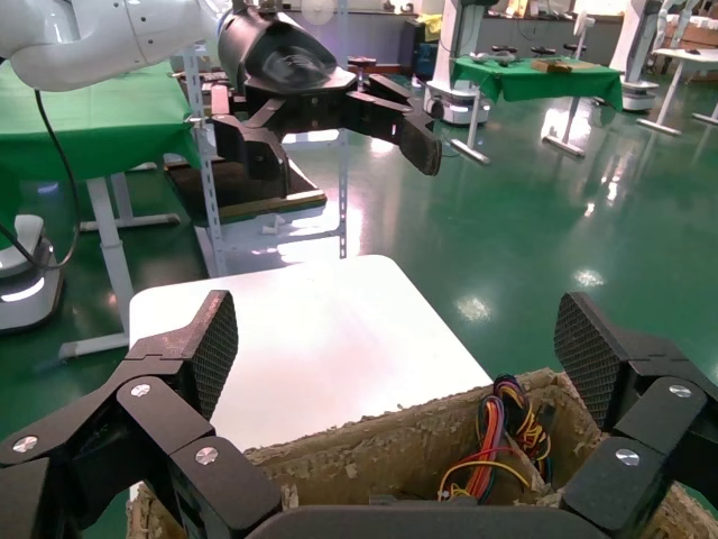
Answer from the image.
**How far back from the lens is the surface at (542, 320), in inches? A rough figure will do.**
78 in.

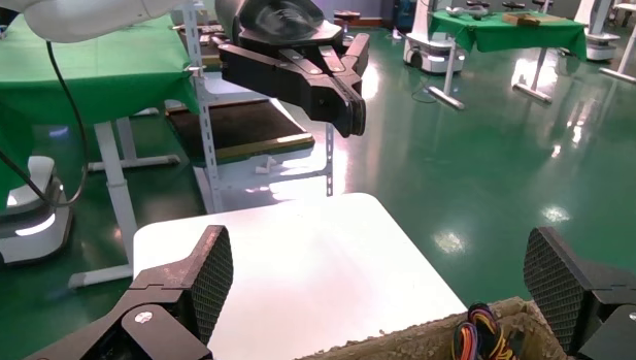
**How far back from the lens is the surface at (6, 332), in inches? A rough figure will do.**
61 in.

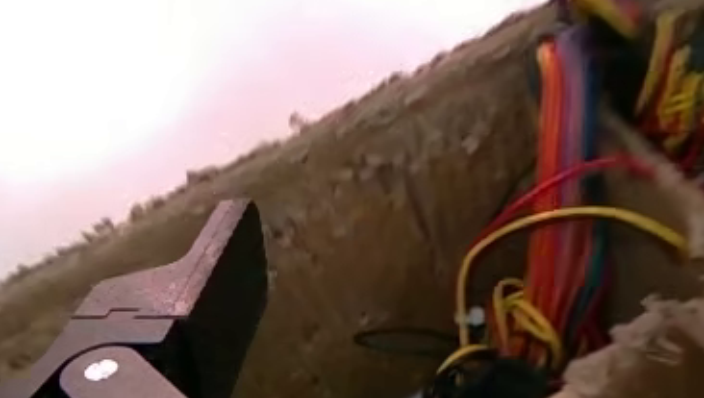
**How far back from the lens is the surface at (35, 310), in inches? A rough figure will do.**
10 in.

